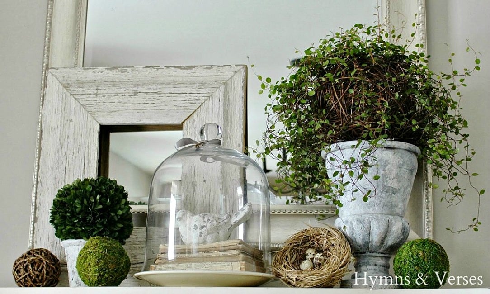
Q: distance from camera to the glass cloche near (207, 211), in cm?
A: around 168.6 centimetres
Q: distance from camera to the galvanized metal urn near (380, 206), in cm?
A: around 161.8 centimetres
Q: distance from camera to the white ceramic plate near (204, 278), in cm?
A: around 153.3 centimetres
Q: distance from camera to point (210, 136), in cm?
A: around 173.7 centimetres
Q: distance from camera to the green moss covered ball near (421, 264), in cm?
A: around 153.3 centimetres
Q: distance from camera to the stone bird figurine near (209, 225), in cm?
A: around 162.6 centimetres
